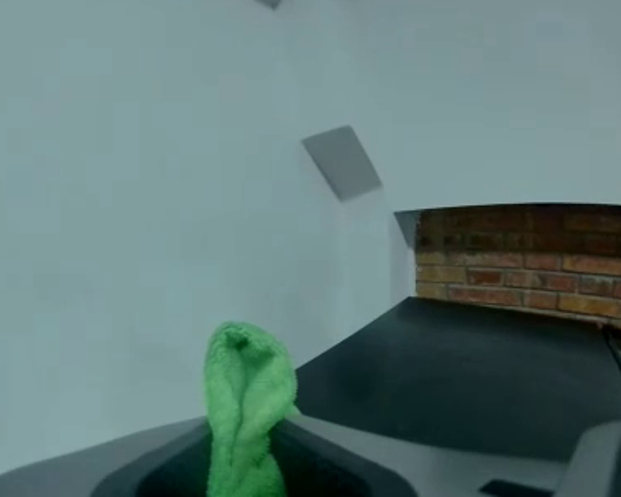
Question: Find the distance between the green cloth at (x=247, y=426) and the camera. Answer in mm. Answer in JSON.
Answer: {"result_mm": 78}

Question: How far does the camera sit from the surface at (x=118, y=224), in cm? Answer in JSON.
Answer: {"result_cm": 31.0}

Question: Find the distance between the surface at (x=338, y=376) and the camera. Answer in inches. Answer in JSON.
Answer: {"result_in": 9.8}

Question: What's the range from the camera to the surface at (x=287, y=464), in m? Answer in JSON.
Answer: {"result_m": 0.078}

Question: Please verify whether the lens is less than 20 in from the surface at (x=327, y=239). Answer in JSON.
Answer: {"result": false}

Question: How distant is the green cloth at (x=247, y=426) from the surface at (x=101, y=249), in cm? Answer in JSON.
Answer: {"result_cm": 35.6}

